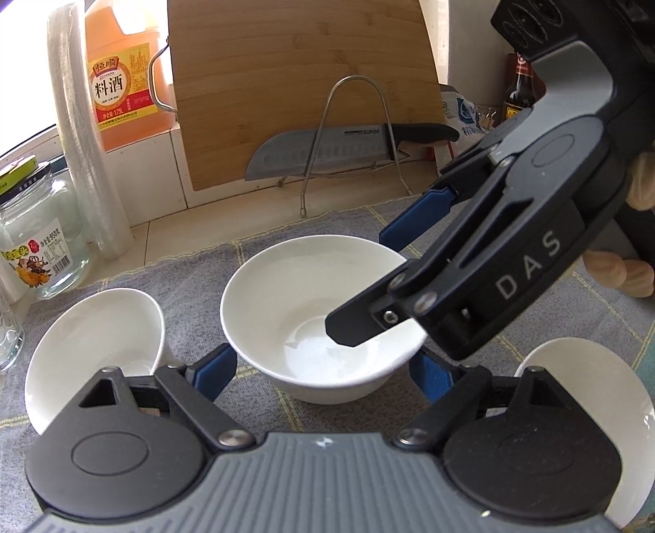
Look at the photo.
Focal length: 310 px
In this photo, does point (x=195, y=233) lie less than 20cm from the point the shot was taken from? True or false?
false
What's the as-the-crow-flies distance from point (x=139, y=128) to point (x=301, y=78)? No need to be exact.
around 20cm
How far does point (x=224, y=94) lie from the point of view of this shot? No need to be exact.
around 26cm
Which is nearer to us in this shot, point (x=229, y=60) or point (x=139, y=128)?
point (x=229, y=60)
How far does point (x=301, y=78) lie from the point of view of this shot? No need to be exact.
around 28cm
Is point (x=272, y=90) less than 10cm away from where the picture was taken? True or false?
false
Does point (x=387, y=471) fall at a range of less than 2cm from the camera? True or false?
false
